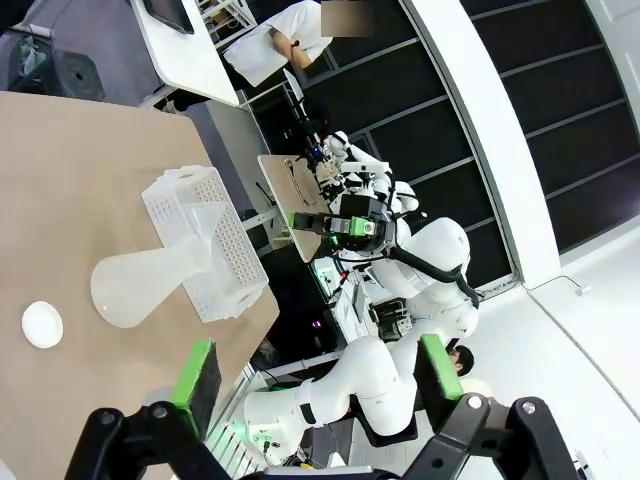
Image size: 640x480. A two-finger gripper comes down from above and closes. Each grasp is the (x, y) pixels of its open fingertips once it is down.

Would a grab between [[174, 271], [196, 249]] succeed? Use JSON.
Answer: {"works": false, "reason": "finger_hits_object"}

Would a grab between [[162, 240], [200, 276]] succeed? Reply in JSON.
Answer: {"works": true}

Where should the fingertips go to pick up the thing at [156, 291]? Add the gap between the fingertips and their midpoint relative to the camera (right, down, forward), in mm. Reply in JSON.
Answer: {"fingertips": [[167, 236], [190, 286]], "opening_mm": 66, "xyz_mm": [-168, 18, 417]}

